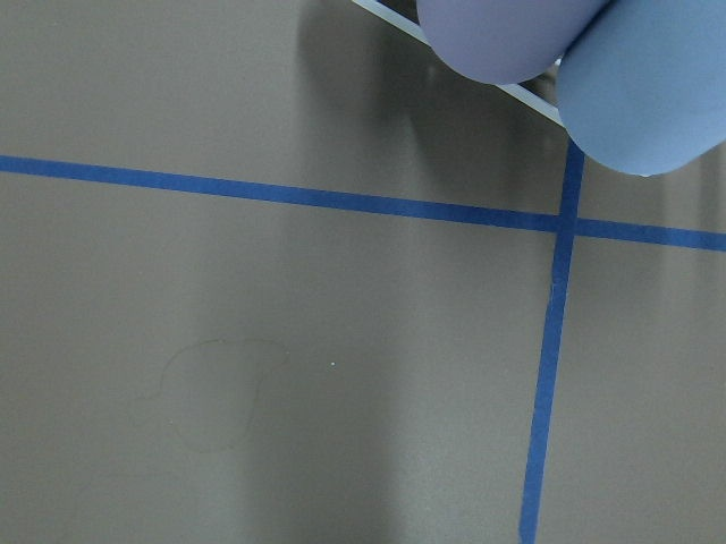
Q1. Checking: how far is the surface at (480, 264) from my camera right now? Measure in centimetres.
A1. 30.8 centimetres

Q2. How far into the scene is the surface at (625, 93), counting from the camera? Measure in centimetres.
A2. 20.1 centimetres

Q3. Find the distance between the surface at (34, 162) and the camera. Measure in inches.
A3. 12.9 inches

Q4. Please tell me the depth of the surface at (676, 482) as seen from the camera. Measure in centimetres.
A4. 29.9 centimetres

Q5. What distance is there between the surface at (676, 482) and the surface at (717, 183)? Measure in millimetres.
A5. 173 millimetres

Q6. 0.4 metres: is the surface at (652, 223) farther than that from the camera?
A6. no

